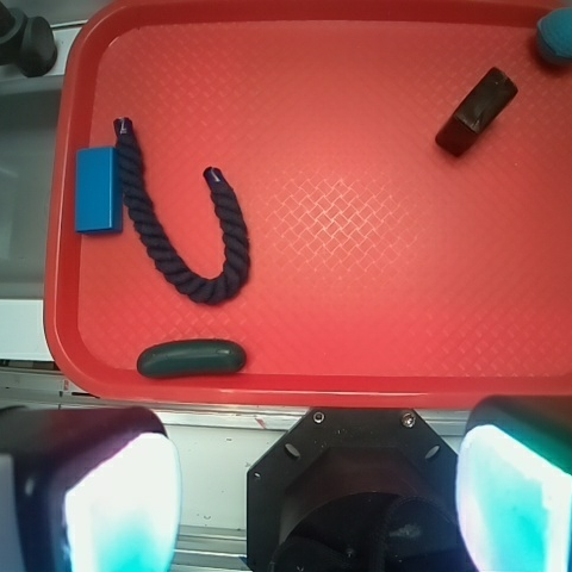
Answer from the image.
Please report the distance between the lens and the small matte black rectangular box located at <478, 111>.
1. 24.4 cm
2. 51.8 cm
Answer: 1. 24.4 cm
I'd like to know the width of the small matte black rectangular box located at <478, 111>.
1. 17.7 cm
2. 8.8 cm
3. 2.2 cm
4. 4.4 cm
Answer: 3. 2.2 cm
